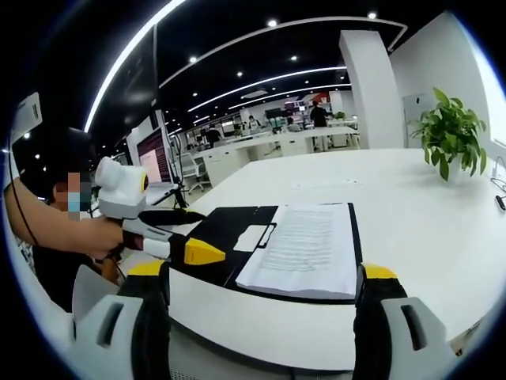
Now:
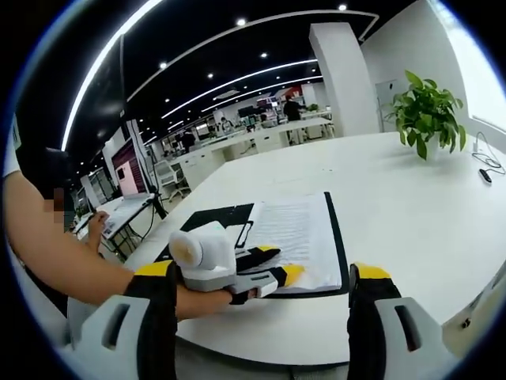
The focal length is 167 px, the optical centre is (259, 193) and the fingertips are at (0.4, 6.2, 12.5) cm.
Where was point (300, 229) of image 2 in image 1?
[323, 236]
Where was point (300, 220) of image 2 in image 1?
[322, 227]
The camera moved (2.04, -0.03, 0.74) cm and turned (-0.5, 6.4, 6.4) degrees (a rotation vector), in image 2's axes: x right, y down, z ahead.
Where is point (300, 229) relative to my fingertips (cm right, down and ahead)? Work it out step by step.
Same point in image 1: (323, 236)
Lens distortion: small
Corrected for the turn = (323, 236) rotated by (0.5, -6.4, -6.4) degrees = (306, 227)
Parallax in x = 306 − 300 = 6 px, too small to triangulate
Depth ≈ 34.8 cm
Right of the camera ≈ 8.9 cm
Down from the camera ≈ 7.8 cm
From the fingertips = (right, down, depth) − fingertips = (8.9, 7.8, 34.8) − (0.4, 6.2, 12.5) = (8.5, 1.6, 22.3) cm
Between the fingers? no
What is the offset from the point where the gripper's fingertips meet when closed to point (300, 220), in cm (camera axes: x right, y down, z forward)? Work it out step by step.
Same point in image 1: (322, 227)
Lens distortion: small
Corrected for the turn = (322, 227) rotated by (0.5, -6.4, -6.4) degrees = (305, 218)
Parallax in x = 305 − 300 = 5 px, too small to triangulate
Depth ≈ 37.8 cm
Right of the camera = (x − centre x) × depth / focal length = (300 − 259) × 37.8 / 167 = 9.3 cm
Down from the camera = (y − centre y) × depth / focal length = (220 − 193) × 37.8 / 167 = 6.1 cm
From the fingertips = (right, down, depth) − fingertips = (9.3, 6.1, 37.8) − (0.4, 6.2, 12.5) = (8.9, -0.1, 25.3) cm
Between the fingers? no
